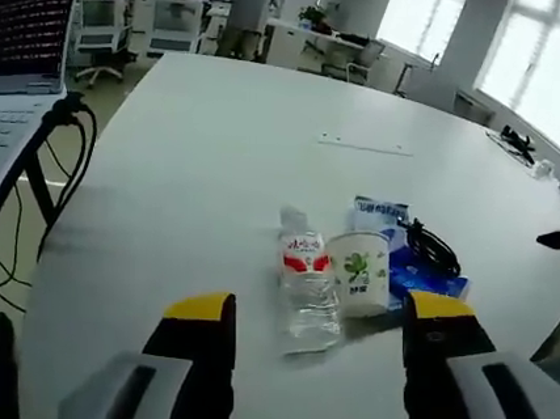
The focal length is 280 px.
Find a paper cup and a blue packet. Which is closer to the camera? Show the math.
Paper cup: at (360, 271), depth ≈ 26.7 cm
Blue packet: at (416, 279), depth ≈ 33.2 cm
Depths: 26.7 < 33.2
Answer: paper cup
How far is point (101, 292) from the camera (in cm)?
20.2
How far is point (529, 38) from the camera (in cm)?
203.1
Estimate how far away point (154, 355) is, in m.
0.064
